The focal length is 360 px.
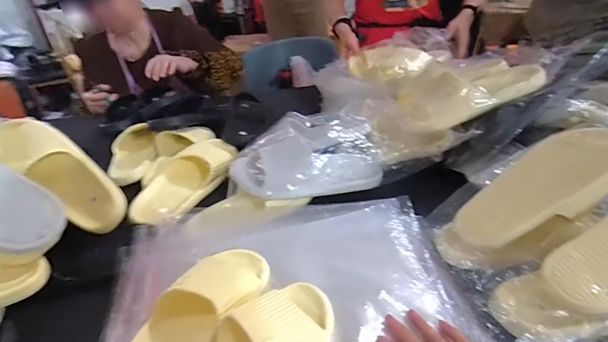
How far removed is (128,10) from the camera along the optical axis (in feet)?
3.52

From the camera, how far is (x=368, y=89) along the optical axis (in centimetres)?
78.8

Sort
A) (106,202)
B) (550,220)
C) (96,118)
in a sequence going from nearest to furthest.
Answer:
1. (550,220)
2. (106,202)
3. (96,118)

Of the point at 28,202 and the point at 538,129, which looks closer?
the point at 28,202

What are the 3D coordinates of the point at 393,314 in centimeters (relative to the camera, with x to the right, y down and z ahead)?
(11.3, 18.0, 44.7)

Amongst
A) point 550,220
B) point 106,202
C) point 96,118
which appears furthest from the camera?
point 96,118

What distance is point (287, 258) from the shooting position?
1.683 ft

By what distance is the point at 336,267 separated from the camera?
498 mm

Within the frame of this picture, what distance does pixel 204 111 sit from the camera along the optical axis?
0.85 meters

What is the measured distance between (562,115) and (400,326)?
0.44 meters

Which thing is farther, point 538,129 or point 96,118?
point 96,118

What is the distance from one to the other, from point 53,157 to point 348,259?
1.526 ft

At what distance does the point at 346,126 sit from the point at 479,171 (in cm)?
23.1

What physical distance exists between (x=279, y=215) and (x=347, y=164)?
0.14 m

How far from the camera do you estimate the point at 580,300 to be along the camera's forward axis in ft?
1.30

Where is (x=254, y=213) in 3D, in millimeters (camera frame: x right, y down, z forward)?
(-80, 69, 588)

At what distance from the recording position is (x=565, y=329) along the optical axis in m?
0.40

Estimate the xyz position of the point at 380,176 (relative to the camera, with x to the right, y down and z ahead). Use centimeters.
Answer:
(14.0, 1.1, 65.3)

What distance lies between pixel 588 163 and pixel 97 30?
1251 millimetres

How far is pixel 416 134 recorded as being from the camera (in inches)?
24.57

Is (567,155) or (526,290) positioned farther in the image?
(567,155)

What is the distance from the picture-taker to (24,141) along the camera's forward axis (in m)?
0.54

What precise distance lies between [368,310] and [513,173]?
1.103ft
